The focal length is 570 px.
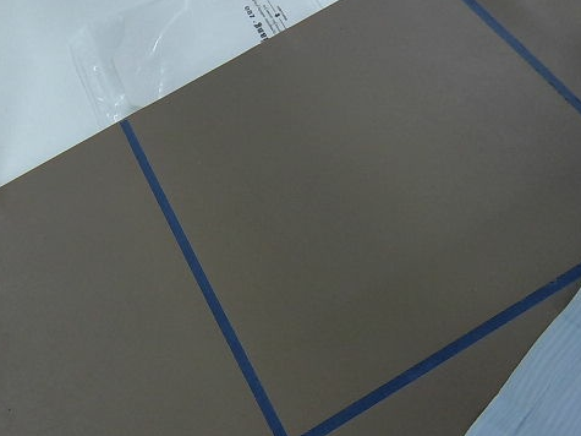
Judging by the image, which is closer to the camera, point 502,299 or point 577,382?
point 577,382

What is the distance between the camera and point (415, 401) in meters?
0.464

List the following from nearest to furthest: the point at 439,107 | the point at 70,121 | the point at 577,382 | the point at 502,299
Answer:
the point at 577,382, the point at 502,299, the point at 439,107, the point at 70,121

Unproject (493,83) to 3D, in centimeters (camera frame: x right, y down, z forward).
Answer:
(20.8, -13.7, 58.2)

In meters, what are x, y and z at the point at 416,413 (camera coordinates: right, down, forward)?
(0.103, 0.159, 0.460)

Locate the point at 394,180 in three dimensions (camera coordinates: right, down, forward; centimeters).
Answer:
(10.2, -3.6, 55.4)

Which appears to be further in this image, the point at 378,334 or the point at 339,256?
the point at 339,256

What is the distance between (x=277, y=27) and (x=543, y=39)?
363mm

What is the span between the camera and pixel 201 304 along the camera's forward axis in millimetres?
534

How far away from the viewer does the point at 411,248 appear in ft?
1.711

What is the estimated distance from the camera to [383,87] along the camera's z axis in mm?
604

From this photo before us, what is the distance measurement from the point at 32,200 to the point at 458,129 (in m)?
0.455

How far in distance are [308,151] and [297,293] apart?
15.3 cm

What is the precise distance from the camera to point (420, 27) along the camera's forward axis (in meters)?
0.630

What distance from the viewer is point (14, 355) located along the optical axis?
0.545m

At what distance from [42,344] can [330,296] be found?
10.99 inches

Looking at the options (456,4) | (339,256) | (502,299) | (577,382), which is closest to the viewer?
(577,382)

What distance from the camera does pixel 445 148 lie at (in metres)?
0.560

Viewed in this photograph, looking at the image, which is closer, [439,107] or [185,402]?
[185,402]

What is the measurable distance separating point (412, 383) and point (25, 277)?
394mm

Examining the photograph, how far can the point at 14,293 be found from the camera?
22.64 inches

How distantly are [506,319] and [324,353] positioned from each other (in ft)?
0.519

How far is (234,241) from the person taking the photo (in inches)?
21.90
